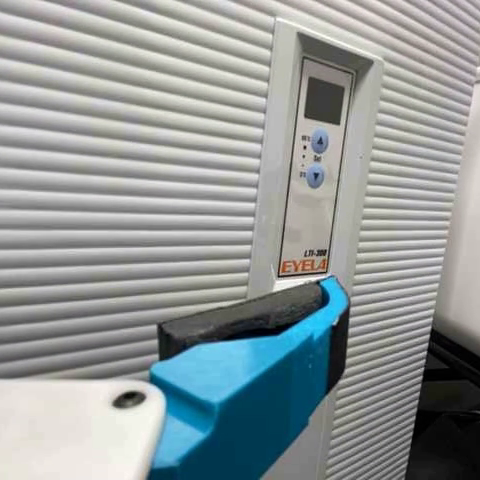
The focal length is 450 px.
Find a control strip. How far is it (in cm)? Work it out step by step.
Location: (320, 200)
Endpoints: (305, 274), (328, 64)
Size in the image = sqrt((328 - 305)^2 + (274 - 64)^2) = 211 px
Physical size ≈ 11.1 cm
Depth = focal length * physical size / size in the image = 450 * 11.1 / 211 = 23.7 cm
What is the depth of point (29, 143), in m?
0.16
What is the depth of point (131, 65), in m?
0.17
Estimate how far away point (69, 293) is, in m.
0.17
